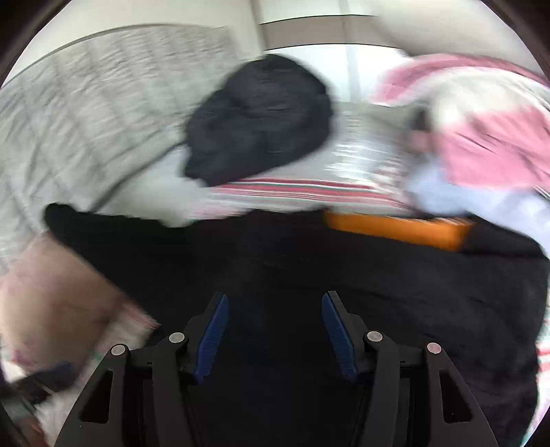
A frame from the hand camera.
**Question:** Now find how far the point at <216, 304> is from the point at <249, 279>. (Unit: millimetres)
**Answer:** About 115 mm.

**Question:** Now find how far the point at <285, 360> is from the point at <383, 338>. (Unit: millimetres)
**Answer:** About 108 mm.

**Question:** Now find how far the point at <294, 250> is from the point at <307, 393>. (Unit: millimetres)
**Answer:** About 147 mm.

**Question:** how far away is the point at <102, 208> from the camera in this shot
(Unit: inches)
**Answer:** 16.3 in from the camera.

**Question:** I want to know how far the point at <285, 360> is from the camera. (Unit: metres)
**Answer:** Estimated at 0.154 m.

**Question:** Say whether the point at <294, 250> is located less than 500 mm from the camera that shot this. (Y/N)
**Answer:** Y

